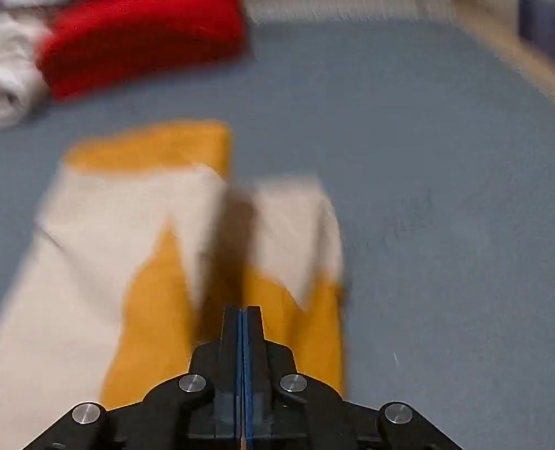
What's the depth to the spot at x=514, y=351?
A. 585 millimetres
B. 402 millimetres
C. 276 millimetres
C
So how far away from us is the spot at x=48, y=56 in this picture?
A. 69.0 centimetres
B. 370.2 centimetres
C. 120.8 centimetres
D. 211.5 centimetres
A
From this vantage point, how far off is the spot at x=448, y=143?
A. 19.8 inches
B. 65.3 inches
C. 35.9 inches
A
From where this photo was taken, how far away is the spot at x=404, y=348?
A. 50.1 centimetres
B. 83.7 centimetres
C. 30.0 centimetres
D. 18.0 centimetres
C
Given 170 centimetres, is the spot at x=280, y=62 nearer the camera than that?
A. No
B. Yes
B
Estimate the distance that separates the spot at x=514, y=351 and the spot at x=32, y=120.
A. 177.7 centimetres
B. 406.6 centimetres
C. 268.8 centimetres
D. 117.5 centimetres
D
